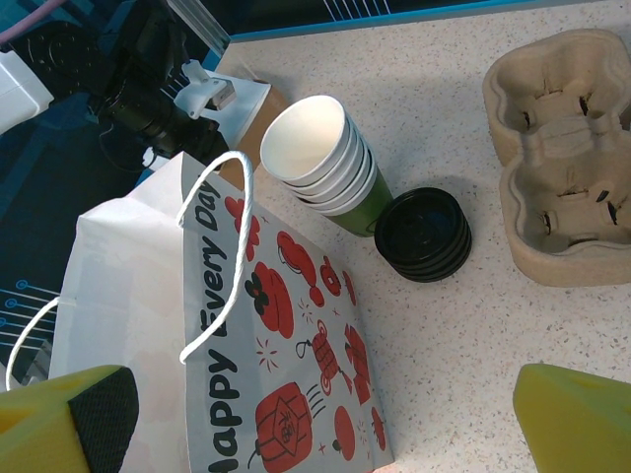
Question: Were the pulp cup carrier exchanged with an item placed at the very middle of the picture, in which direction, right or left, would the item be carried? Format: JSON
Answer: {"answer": "right"}

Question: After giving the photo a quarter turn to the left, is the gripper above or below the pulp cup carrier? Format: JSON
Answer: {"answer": "below"}

